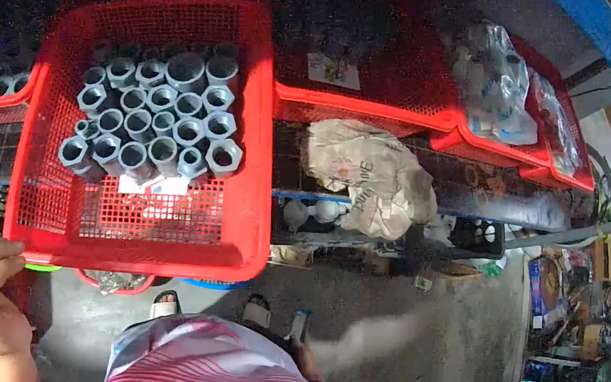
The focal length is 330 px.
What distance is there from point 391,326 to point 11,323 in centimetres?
149.6

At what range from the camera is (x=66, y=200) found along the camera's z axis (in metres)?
0.325

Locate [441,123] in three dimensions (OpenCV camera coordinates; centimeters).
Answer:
(18.9, -9.6, 41.3)

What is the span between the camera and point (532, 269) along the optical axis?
1962mm

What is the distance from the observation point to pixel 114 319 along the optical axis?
102.0 cm

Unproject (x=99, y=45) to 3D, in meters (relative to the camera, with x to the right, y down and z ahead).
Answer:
(-0.256, -0.209, 0.338)

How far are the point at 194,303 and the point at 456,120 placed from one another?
1105 mm

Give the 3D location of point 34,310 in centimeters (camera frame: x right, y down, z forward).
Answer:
(-104.4, 44.8, 87.4)

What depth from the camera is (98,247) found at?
1.010 feet

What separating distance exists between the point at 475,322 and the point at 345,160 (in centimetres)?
169.1

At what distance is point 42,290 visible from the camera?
899 mm

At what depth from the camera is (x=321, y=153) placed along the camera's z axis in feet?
1.405

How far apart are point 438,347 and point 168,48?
5.578 ft

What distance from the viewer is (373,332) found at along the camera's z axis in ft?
4.442

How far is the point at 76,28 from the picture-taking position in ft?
1.083

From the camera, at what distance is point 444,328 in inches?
58.61
